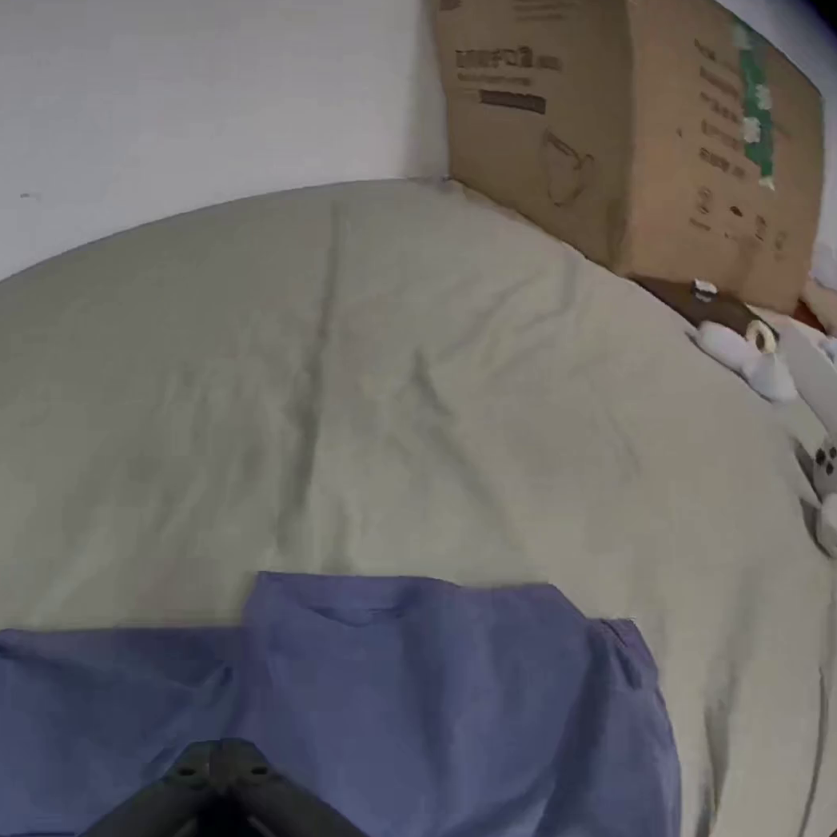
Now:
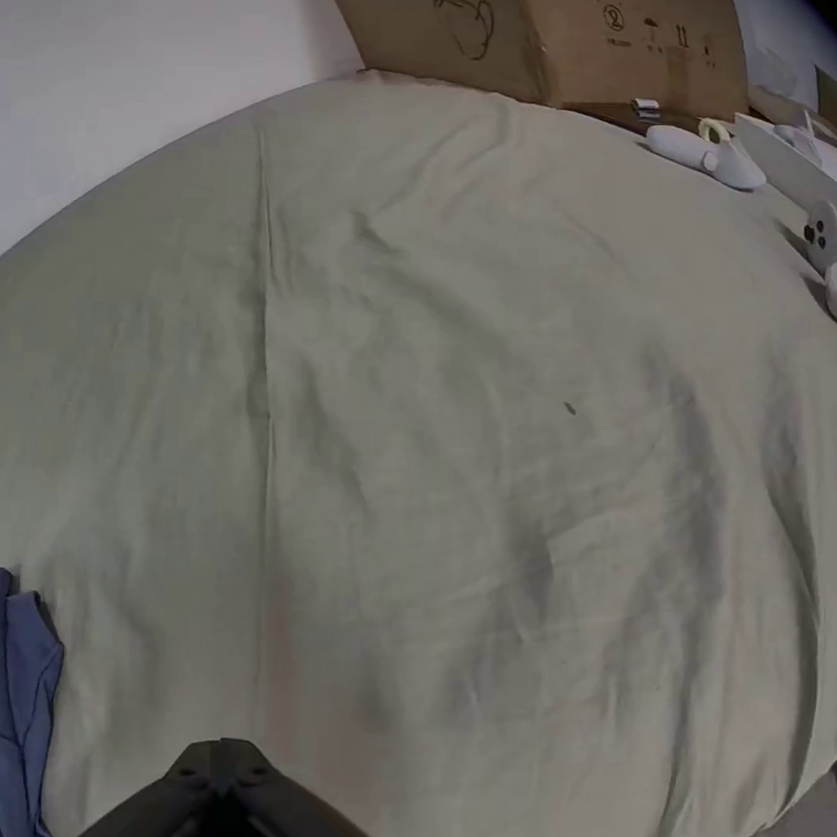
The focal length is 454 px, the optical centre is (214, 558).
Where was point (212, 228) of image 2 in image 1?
[274, 318]
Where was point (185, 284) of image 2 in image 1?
[238, 372]
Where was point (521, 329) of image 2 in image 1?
[536, 526]
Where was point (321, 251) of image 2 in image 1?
[376, 386]
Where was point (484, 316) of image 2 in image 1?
[508, 504]
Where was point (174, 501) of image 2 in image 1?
[192, 605]
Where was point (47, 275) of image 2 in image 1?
[97, 302]
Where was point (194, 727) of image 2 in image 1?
hidden
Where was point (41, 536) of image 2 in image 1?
[50, 592]
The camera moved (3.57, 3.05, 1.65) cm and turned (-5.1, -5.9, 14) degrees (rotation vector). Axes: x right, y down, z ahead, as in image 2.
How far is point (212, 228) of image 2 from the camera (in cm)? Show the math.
Match in image 1: (274, 318)
Lens distortion: too large to triangulate
Estimated depth ≈ 34.6 cm
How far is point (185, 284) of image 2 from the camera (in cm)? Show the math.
Match in image 1: (238, 372)
Lens distortion: too large to triangulate
Estimated depth ≈ 31.4 cm
